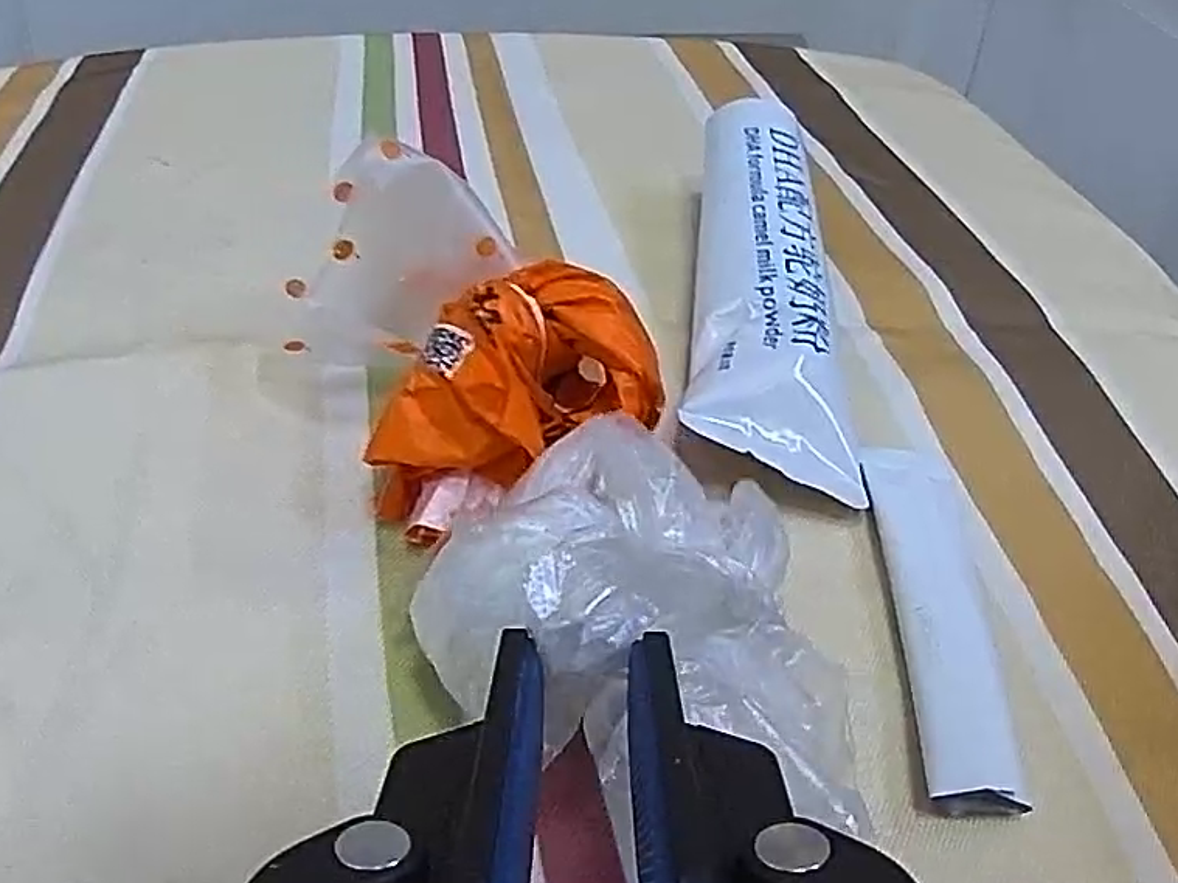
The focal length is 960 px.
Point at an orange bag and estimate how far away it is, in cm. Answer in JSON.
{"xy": [547, 346], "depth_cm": 16.9}
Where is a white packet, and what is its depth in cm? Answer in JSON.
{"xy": [761, 396], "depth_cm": 19.5}
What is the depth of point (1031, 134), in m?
0.675
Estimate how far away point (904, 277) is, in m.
0.267
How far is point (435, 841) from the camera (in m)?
0.082
